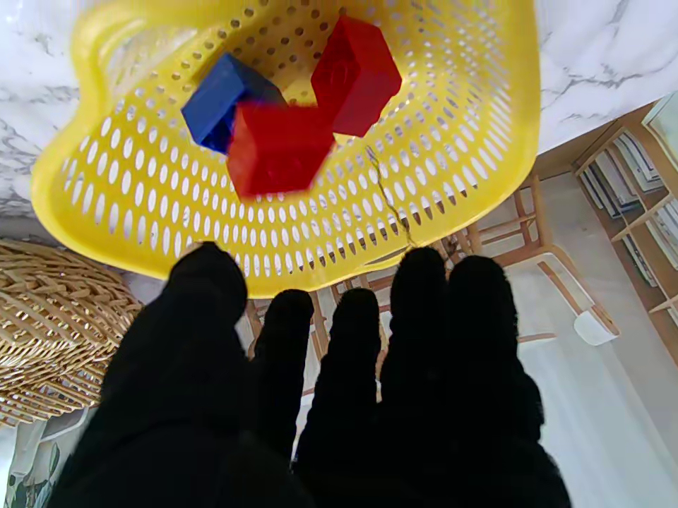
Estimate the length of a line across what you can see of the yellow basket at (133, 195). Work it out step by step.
Physical size ≈ 16.4 cm
Opposite edges: (46, 148), (536, 148)
Apparent size = 536 − 46 = 490 px
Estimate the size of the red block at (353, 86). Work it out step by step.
Physical size ≈ 4.3 cm
Opposite edges: (334, 130), (379, 29)
Apparent size = √((379 − 334)² + (130 − 29)²) = 111 px
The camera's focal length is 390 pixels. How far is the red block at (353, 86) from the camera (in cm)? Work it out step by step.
Distance = focal length × physical size / apparent size = 390 × 4.3 / 111 = 15.1 cm
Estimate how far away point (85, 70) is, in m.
0.081
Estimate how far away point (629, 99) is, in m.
0.254
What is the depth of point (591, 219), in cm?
60.2
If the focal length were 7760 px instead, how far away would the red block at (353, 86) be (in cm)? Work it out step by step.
Distance = focal length × physical size / apparent size = 7760 × 4.3 / 111 = 300.6 cm
